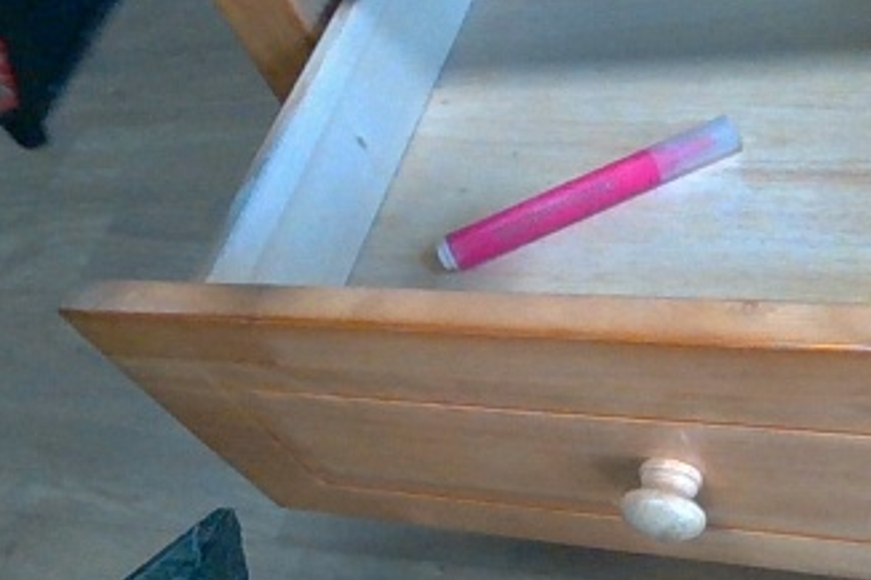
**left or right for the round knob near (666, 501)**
right

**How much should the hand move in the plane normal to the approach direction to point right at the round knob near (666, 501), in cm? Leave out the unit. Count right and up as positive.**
[1.8, -13.1]

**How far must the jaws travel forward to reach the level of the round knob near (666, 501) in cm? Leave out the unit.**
15.7

